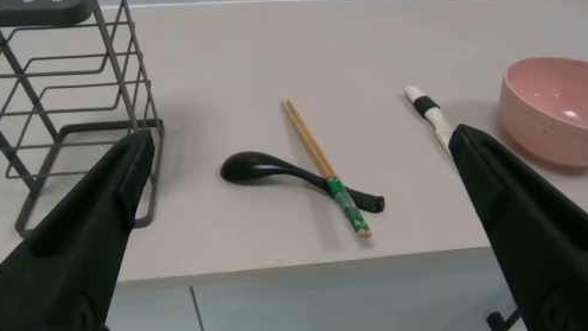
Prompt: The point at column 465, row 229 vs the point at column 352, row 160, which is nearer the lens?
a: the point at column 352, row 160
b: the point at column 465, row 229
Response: b

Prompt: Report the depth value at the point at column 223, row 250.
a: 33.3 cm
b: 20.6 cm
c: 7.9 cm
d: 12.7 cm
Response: a

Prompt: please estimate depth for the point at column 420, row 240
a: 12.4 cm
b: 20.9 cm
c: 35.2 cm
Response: c

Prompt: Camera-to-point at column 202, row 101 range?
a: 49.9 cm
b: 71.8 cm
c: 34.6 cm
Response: a

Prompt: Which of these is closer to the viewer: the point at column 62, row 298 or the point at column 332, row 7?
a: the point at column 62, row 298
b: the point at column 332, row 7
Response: a

